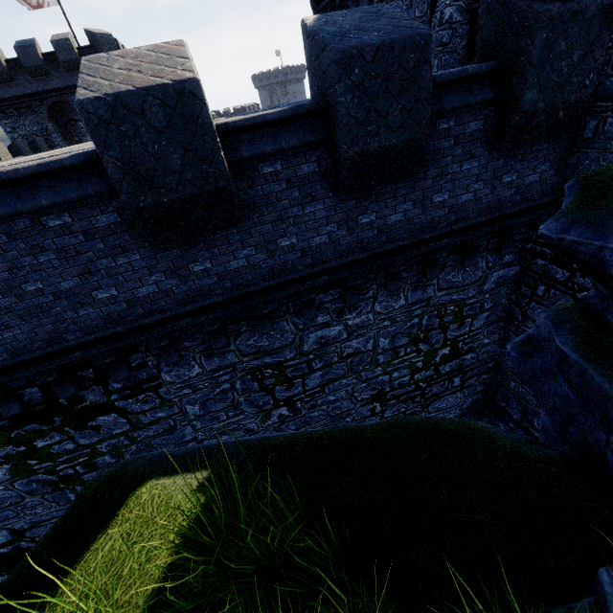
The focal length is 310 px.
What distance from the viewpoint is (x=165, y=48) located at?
396 cm

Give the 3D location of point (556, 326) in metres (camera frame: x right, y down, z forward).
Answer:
(2.90, 0.23, 3.57)

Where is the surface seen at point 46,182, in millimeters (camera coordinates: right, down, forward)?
(-3390, -1617, 3996)

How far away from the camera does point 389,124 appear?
429 cm

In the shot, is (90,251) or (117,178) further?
(90,251)

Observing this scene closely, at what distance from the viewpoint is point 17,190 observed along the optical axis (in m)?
3.95

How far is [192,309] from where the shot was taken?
212 inches

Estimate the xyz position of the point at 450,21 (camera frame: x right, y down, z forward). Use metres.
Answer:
(3.71, -7.33, 7.88)

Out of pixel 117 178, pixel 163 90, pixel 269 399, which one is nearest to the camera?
pixel 163 90

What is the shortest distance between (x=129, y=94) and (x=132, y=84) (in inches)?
5.8

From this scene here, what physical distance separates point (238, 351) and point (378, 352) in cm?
368

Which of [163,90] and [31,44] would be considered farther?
[31,44]

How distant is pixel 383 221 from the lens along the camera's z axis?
18.5ft

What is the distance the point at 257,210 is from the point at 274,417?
565 centimetres

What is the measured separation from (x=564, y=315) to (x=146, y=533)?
4.98 metres

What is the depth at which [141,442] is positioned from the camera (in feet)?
24.2

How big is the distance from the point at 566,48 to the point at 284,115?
13.8 ft

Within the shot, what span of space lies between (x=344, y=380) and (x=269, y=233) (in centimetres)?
484

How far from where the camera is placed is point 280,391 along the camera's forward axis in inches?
308

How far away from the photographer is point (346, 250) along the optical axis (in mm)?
5711

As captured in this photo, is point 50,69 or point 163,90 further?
point 50,69

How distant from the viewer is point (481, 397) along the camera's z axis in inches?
427

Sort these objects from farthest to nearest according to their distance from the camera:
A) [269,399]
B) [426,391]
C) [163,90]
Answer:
1. [426,391]
2. [269,399]
3. [163,90]
